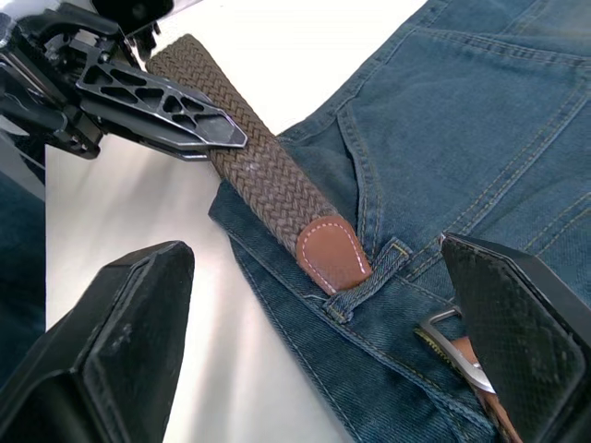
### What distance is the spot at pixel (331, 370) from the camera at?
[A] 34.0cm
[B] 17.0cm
B

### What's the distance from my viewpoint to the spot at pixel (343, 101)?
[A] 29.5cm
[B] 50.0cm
A

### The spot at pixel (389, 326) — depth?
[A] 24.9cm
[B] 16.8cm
B

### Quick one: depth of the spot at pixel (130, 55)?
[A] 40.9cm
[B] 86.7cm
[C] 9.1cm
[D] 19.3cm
D

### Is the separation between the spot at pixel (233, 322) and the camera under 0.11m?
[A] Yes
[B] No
B

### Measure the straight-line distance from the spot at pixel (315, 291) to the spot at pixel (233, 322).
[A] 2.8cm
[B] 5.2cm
B

